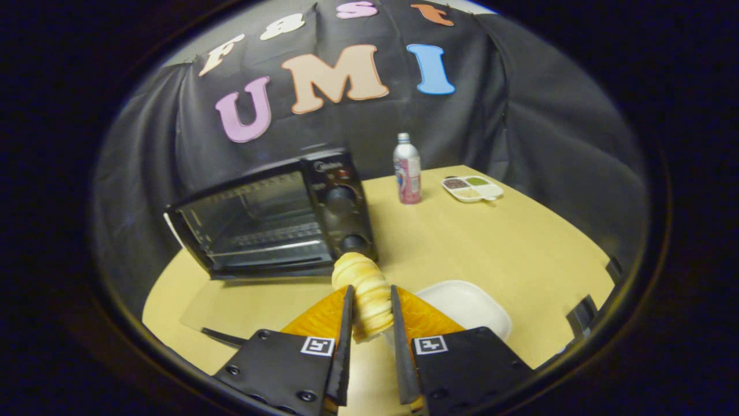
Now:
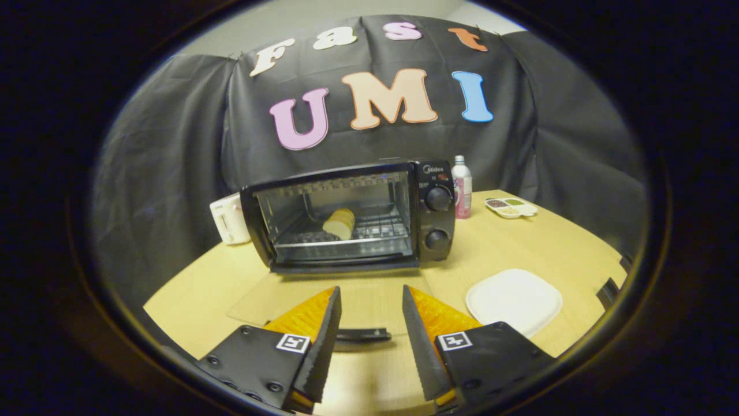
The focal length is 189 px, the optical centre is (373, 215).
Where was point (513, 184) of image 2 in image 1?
[480, 158]
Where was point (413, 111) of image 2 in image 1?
[360, 88]
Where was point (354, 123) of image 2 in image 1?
[296, 108]
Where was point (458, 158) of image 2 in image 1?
[402, 136]
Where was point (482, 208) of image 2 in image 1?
[439, 189]
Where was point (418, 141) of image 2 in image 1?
[368, 119]
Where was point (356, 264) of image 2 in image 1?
[283, 270]
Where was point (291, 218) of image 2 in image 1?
[225, 221]
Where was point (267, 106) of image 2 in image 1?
[213, 102]
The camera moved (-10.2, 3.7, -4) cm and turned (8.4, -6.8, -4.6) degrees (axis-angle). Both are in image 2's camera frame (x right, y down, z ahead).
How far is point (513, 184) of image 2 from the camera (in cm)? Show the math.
Same point in image 1: (480, 158)
Lens distortion: too large to triangulate
Depth by eye ≈ 73.4 cm
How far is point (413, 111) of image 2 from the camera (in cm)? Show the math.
Same point in image 1: (360, 88)
Lens distortion: too large to triangulate
Depth by eye ≈ 62.1 cm
